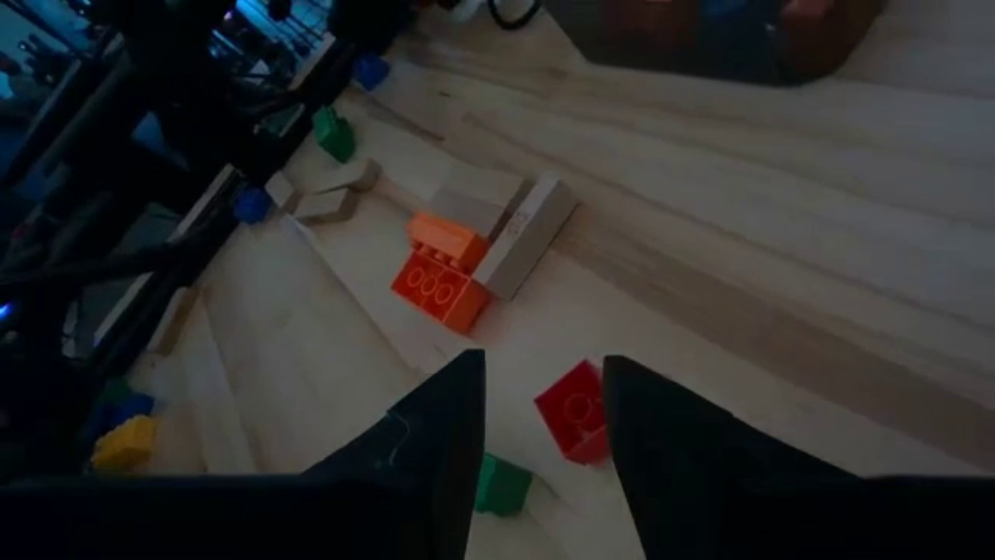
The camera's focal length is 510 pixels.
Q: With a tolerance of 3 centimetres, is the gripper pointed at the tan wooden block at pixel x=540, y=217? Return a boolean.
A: true
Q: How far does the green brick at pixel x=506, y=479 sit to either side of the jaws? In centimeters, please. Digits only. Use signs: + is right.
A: -0.9
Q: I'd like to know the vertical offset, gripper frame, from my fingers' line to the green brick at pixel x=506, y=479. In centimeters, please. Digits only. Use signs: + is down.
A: 10.7
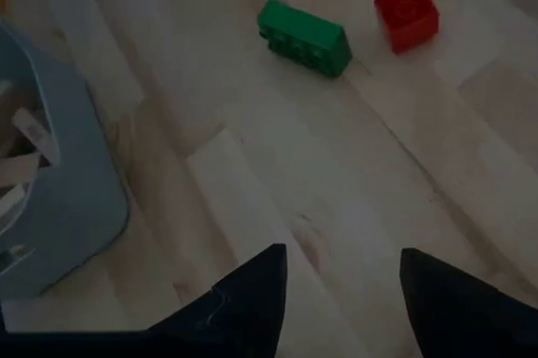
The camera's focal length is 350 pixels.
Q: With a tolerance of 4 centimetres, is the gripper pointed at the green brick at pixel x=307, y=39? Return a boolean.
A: false
